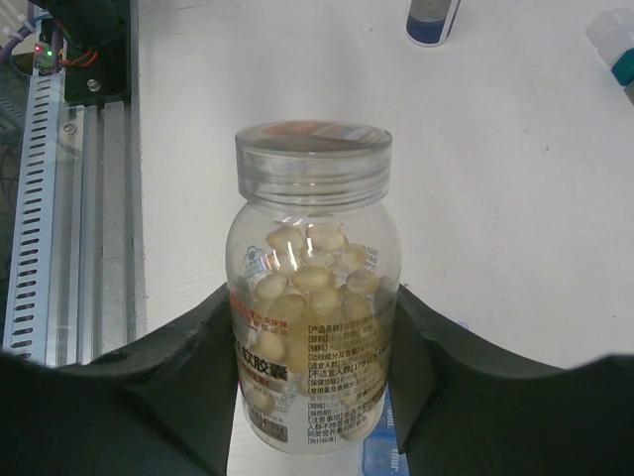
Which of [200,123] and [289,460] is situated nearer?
[289,460]

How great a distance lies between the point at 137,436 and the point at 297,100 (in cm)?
39.8

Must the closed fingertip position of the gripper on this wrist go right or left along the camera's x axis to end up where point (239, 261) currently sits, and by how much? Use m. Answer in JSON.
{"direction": "left", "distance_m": 0.019}

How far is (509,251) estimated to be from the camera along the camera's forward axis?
0.35 m

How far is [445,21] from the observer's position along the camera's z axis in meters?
0.41

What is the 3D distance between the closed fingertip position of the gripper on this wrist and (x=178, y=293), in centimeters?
23.5

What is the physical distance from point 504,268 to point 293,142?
0.31 metres

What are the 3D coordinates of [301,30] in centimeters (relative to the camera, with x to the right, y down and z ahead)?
(-2.0, -24.8, 45.1)

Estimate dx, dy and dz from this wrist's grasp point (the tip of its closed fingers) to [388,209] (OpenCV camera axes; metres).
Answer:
(0.069, -0.047, 0.219)

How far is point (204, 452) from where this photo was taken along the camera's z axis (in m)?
0.09

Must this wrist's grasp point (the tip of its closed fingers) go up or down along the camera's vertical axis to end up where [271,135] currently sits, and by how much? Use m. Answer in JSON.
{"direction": "up", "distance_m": 0.043}

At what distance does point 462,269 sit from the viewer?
1.135 feet

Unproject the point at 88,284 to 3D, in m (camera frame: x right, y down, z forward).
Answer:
(-0.214, 0.040, 0.356)

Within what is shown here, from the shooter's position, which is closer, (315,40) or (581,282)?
(581,282)

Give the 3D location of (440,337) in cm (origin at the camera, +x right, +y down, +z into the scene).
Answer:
(2.8, 2.2, 8.8)

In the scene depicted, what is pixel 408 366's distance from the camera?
4.07 inches

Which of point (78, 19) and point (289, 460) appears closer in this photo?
point (289, 460)

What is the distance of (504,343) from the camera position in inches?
12.69

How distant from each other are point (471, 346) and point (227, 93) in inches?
16.06

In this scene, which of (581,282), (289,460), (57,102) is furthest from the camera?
(57,102)

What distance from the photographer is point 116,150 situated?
0.41 m

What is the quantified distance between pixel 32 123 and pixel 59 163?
68 mm

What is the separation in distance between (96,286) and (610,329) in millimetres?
457

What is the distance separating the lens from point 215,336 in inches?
3.93

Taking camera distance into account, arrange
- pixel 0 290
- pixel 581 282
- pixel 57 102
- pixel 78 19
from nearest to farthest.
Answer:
pixel 581 282, pixel 0 290, pixel 78 19, pixel 57 102

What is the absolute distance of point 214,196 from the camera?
1.242 feet

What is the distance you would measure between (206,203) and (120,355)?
31.3 cm
